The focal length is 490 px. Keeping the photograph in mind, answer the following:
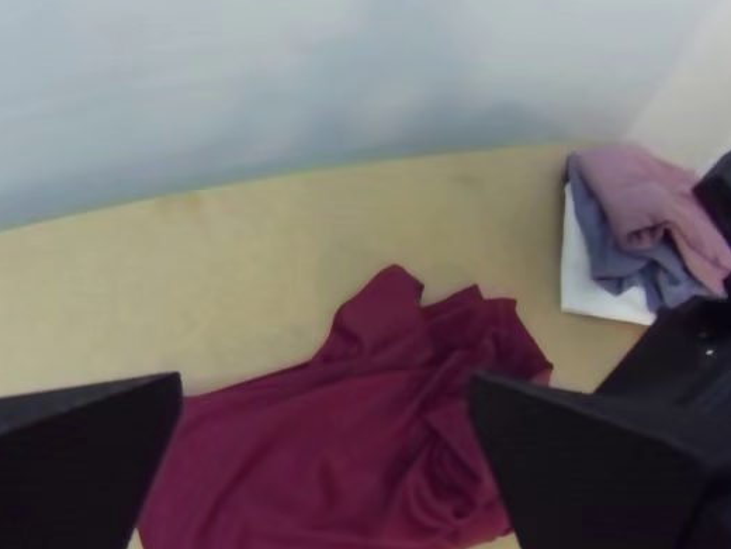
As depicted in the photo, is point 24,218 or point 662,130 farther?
point 662,130

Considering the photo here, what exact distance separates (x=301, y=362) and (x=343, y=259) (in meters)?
0.10

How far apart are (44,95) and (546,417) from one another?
0.39m

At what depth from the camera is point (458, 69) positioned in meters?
0.51

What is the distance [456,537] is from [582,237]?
32.4 cm

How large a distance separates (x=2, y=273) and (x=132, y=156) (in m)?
0.16

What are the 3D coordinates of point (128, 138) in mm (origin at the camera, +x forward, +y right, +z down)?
(378, -206, -119)

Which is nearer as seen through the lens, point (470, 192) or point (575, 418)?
point (575, 418)

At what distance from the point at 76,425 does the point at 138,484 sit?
25mm

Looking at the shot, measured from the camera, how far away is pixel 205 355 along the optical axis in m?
0.35

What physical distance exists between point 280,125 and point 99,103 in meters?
0.18

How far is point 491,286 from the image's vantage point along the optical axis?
0.45 m

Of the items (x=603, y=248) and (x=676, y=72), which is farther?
(x=676, y=72)

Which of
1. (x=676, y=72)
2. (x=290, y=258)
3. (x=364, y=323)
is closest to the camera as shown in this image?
(x=364, y=323)

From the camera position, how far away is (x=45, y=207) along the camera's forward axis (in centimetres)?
38.4

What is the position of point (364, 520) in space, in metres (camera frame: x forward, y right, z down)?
(0.284, 0.002, 0.158)

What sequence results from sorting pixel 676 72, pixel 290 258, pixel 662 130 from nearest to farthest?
1. pixel 290 258
2. pixel 676 72
3. pixel 662 130

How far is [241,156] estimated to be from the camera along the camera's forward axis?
1.542 feet

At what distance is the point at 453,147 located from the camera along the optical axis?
64.3 centimetres

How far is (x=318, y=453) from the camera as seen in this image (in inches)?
11.76

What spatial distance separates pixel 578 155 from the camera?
48.1 cm

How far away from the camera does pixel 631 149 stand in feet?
1.45

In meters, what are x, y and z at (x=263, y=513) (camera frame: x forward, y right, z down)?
(0.271, -0.061, 0.149)
